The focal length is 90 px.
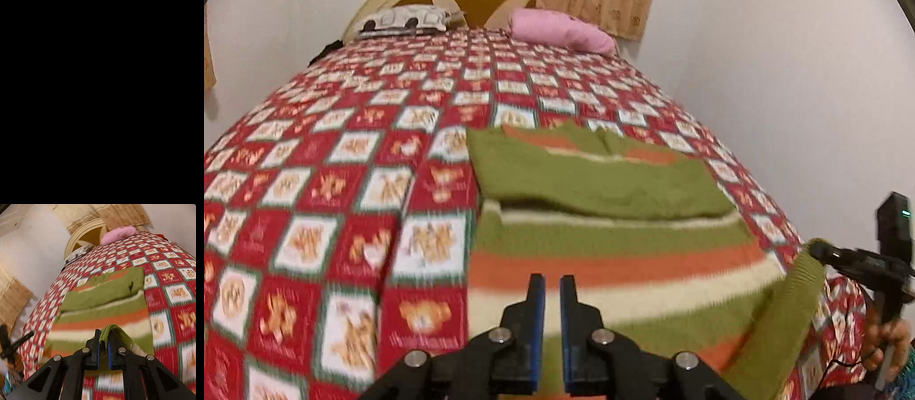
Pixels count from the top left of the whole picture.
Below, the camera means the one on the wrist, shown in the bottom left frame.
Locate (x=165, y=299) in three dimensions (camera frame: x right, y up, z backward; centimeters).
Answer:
(19.2, 1.1, -21.7)

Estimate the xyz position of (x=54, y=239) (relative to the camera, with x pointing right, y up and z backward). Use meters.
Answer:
(-1.015, 1.459, -1.646)

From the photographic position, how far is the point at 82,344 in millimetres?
252

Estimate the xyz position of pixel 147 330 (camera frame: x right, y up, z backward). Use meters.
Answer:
(0.112, -0.063, -0.183)

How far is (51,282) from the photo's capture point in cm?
219.6

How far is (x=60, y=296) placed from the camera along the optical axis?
66.0 centimetres

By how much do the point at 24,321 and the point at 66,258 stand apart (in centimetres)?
157.1

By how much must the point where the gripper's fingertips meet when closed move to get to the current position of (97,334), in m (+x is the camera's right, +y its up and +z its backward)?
(-0.009, 0.009, 0.029)

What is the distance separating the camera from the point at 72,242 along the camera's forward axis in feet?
5.451

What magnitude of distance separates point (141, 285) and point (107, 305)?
5.35 inches

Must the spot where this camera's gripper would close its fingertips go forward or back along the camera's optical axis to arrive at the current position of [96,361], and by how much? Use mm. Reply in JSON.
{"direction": "back", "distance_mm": 66}

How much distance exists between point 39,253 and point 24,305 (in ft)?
4.211

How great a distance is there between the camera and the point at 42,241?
65.76 inches

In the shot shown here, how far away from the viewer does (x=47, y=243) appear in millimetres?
1717

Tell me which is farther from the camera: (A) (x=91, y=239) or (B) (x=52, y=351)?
(A) (x=91, y=239)

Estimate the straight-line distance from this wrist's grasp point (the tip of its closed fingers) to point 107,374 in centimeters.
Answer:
12.0

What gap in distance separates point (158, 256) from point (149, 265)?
119 millimetres

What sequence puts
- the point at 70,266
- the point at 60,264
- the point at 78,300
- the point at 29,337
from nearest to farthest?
the point at 29,337, the point at 78,300, the point at 70,266, the point at 60,264

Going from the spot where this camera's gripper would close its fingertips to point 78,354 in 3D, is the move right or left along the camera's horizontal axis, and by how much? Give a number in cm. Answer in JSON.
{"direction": "left", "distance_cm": 2.4}

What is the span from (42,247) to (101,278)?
2379 mm

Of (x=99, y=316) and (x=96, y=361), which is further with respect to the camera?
(x=99, y=316)

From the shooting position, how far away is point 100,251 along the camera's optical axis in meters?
1.056

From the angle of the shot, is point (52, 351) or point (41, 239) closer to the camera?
point (52, 351)

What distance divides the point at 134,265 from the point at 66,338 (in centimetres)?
44.7

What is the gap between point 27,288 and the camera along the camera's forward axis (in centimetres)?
160.4

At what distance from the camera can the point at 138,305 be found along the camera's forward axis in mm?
241

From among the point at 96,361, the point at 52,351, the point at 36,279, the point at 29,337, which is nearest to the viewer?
the point at 96,361
